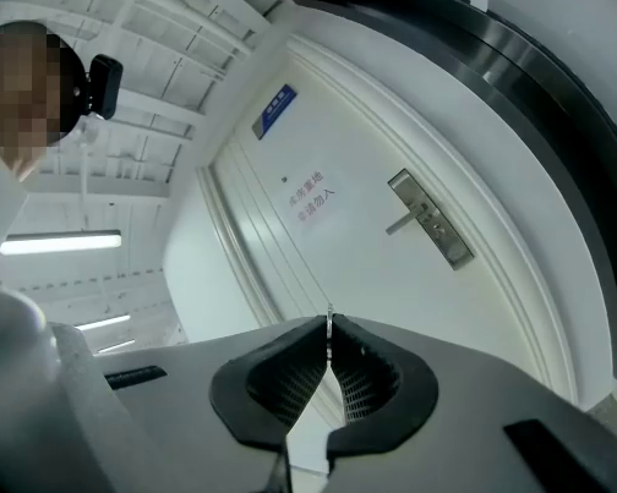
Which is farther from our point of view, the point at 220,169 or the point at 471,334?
the point at 220,169

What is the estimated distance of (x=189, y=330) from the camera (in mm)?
1528

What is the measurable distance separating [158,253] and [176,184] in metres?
1.035

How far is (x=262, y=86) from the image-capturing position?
810 millimetres

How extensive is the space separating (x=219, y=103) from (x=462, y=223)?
5.203ft

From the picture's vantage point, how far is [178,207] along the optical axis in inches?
56.95

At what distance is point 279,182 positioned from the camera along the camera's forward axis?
2.532 ft

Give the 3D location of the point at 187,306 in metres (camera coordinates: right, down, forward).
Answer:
(-1.048, 0.536, 1.463)

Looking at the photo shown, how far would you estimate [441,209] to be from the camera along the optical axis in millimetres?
434

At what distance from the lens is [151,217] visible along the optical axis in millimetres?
1800

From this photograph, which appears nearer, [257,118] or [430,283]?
[430,283]

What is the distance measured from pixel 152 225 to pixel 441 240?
2691 millimetres

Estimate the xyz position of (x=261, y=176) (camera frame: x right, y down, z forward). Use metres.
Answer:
(-0.229, -0.329, 0.834)

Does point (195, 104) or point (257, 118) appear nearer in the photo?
point (257, 118)

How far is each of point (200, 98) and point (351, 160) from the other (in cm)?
153.0

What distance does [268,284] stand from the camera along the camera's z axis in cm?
84.7

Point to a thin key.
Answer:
(329, 318)

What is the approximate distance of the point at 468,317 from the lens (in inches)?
16.20
